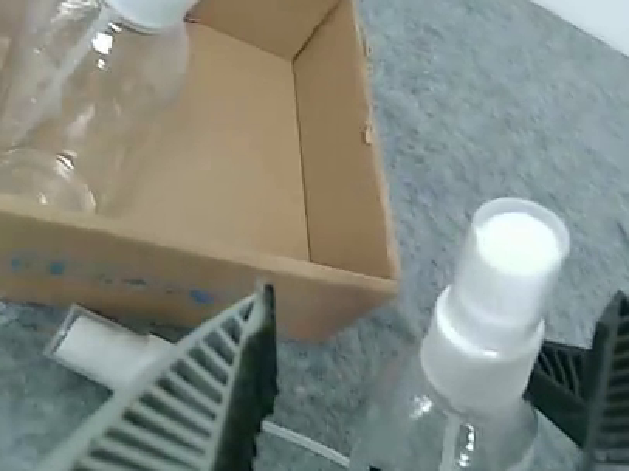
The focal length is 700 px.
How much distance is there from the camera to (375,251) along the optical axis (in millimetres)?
291

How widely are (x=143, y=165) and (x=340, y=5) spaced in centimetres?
13.5

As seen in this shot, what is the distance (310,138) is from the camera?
36.3 centimetres

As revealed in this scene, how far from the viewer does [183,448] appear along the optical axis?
9.4cm

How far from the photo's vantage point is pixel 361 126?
1.073 ft

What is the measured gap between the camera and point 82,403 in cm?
24.4

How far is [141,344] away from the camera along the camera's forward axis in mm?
242

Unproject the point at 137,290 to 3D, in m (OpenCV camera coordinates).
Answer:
(-0.062, 0.019, 0.250)

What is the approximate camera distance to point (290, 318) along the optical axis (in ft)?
0.918

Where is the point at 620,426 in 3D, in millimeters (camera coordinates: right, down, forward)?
(42, 27, 95)

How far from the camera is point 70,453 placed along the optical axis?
9.2cm

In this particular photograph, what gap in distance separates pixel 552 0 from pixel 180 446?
629 mm

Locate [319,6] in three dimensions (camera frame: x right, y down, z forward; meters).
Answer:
(0.003, -0.120, 0.367)

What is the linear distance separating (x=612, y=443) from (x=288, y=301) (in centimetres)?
18.0

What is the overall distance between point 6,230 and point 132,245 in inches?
1.39

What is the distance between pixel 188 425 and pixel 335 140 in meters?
0.256

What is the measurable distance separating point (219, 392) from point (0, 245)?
141mm

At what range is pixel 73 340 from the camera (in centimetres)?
23.6
